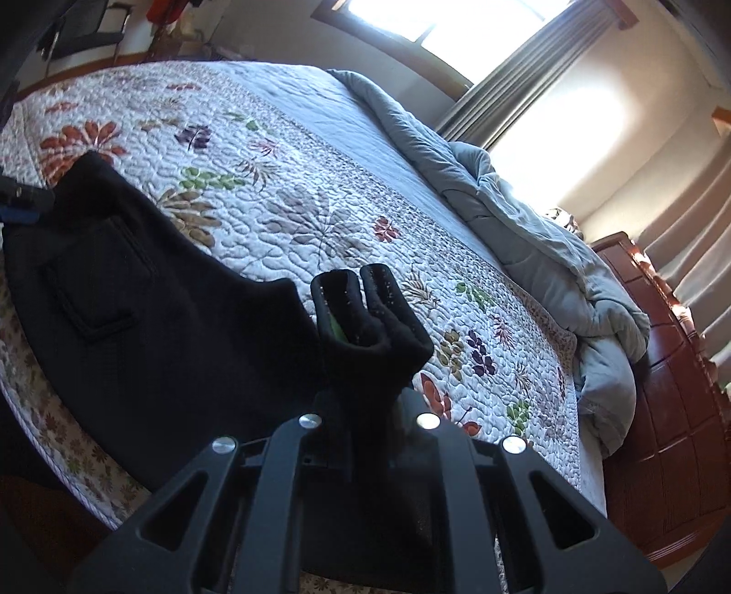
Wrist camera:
How far back from the lens is point [214, 453]? Answer in millimetres.
=> 61 mm
How far back from the lens is point [226, 140]? Answer in millimetres.
=> 390 mm
How far back from the lens is point [515, 352]? Answer in millimetres.
=> 502 mm
